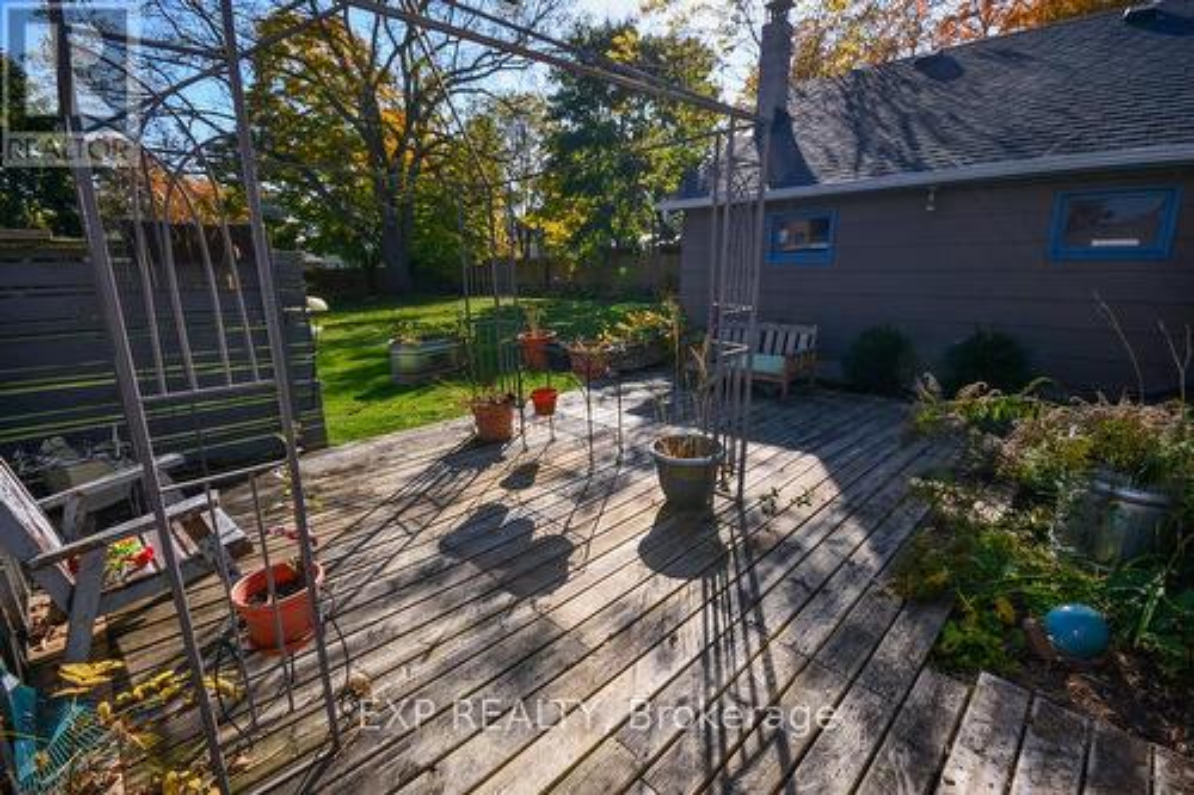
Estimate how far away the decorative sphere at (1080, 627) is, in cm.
234.1
